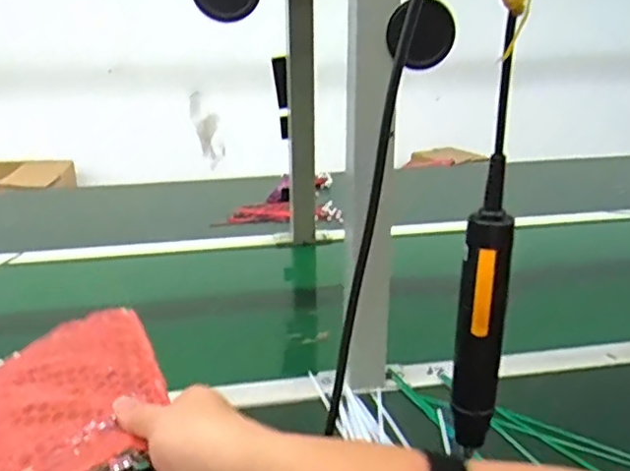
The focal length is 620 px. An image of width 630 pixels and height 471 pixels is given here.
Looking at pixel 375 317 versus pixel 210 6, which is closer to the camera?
pixel 210 6

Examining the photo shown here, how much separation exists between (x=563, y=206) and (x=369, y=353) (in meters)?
1.389

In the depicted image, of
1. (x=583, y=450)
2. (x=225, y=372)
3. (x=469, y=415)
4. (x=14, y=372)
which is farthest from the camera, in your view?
(x=225, y=372)

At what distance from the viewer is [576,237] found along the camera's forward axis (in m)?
1.186

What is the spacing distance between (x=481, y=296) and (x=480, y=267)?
0.020m

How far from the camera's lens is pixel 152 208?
1.468m

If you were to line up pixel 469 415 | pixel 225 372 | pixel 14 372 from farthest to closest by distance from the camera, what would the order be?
pixel 225 372 → pixel 14 372 → pixel 469 415

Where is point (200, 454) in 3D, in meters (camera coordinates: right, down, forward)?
(-0.064, 0.123, 0.352)

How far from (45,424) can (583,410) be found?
21.29 inches

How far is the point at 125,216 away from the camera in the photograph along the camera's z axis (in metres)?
1.458

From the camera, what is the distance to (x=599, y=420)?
67.4 centimetres

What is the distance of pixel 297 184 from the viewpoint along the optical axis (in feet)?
3.567

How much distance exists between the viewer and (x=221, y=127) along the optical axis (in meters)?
2.879

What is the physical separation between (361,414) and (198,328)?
368 millimetres

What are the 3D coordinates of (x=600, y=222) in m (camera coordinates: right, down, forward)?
(0.528, -0.024, 1.148)

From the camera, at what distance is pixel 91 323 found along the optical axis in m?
0.552

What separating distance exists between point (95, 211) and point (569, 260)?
1035 mm

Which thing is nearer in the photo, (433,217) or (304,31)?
(304,31)

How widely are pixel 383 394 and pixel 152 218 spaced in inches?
36.74

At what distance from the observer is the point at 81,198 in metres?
1.422

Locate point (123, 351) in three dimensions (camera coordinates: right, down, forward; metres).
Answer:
(-0.152, 0.092, 0.495)

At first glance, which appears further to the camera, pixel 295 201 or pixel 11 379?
pixel 295 201

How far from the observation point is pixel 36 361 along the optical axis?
52.1cm
